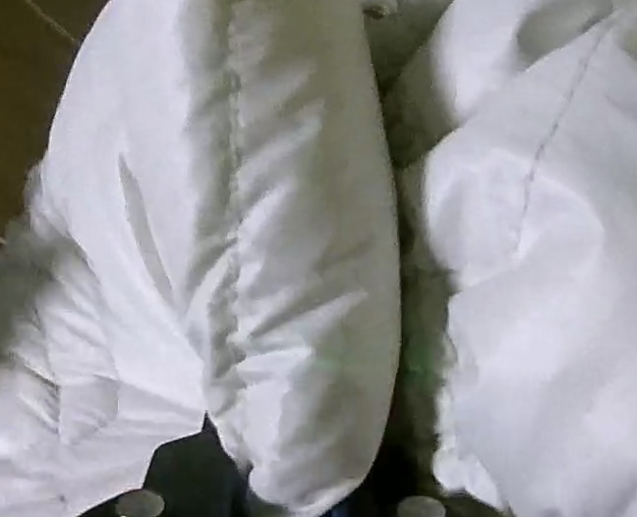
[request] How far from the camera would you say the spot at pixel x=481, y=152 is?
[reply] About 9.6 cm.
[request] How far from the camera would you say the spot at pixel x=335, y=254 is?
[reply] About 8.9 cm.
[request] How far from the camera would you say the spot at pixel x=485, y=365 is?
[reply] About 9.2 cm.
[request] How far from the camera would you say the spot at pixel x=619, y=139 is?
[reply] About 8.9 cm.
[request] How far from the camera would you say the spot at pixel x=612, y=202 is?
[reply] About 8.5 cm.
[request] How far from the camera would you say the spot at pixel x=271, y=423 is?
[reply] About 8.4 cm.
